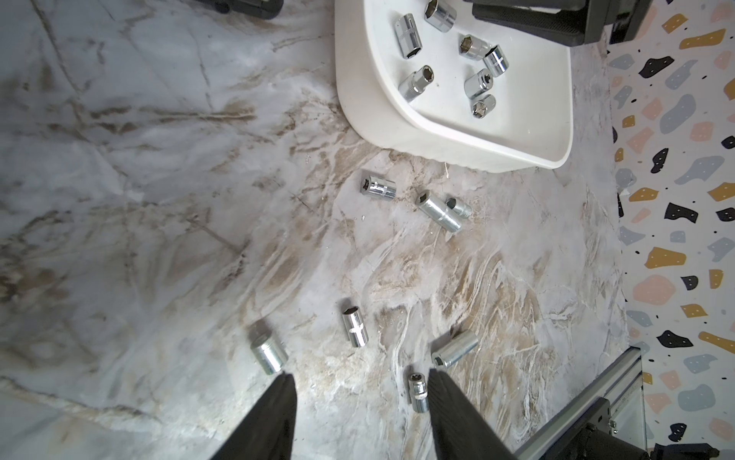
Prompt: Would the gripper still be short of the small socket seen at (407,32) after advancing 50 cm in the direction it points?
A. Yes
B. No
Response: B.

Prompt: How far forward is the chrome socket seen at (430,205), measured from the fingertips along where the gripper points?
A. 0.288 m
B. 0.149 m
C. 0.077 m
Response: B.

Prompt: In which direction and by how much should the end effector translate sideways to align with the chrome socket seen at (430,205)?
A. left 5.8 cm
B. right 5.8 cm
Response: B.

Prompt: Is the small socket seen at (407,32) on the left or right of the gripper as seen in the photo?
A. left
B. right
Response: B.

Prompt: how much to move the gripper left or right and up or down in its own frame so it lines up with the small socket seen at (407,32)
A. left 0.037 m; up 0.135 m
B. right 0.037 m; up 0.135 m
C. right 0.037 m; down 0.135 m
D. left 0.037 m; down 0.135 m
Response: B.

